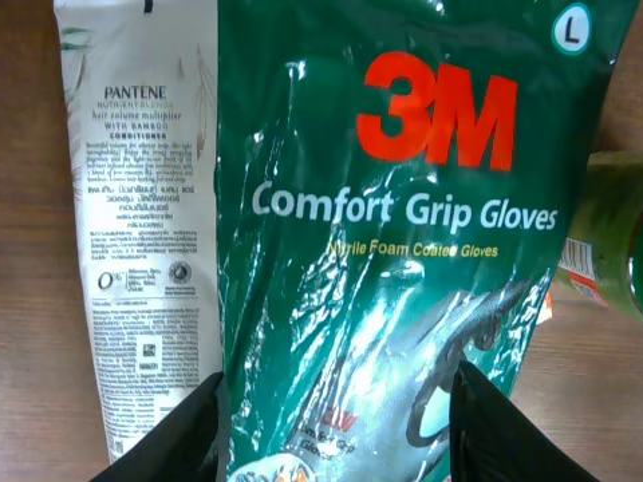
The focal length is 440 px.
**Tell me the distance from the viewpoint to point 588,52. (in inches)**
5.7 in

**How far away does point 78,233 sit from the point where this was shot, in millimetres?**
155 mm

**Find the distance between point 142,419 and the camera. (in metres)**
0.157 m

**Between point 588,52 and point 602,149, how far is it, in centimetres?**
7.5 cm

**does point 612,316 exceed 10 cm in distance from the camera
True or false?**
true

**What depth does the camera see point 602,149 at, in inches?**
8.0 in

